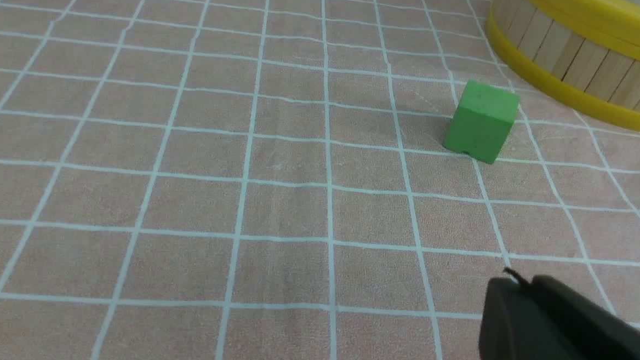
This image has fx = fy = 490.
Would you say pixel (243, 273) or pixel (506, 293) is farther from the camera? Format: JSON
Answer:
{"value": "pixel (243, 273)"}
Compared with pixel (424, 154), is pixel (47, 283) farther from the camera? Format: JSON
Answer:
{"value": false}
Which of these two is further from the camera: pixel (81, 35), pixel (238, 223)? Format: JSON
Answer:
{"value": "pixel (81, 35)"}
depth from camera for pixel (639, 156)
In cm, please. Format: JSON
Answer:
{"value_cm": 35.3}
